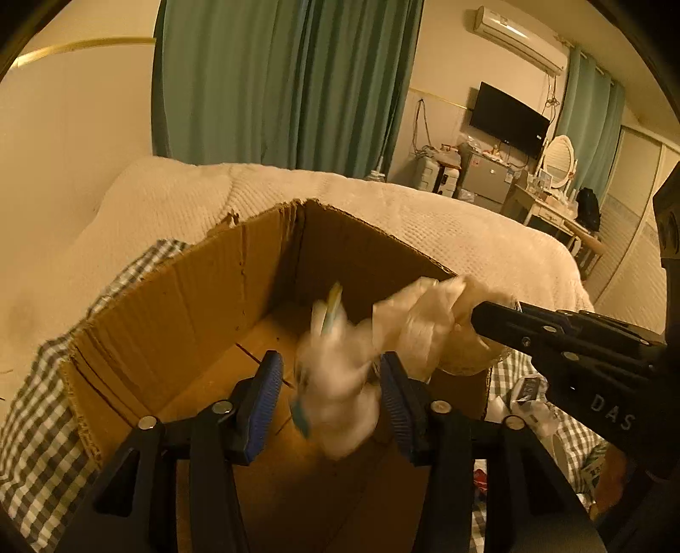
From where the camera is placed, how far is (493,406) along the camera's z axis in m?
0.254

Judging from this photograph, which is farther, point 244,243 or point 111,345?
point 244,243

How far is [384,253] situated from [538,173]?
7.743 feet

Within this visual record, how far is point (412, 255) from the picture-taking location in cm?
22.9

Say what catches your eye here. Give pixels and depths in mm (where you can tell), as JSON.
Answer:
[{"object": "box", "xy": [179, 306], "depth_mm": 176}, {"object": "white toy", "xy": [336, 383]}]

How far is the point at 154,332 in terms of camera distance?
161mm

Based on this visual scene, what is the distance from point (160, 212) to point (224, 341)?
13.41 inches

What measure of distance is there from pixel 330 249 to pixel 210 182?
0.413m

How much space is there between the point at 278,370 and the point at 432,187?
185.6cm

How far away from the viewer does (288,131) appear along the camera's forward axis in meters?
1.875

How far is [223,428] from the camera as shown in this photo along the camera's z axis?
6.6 centimetres

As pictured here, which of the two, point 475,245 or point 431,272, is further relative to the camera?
point 475,245

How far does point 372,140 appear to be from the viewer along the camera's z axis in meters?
1.922

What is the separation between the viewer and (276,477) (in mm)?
188

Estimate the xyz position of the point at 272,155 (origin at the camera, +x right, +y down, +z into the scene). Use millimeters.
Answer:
(-449, -1051, 1799)

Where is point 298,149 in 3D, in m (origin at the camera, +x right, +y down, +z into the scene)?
(-0.274, -1.223, 2.022)

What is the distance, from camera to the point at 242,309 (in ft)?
0.856

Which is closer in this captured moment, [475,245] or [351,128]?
[475,245]
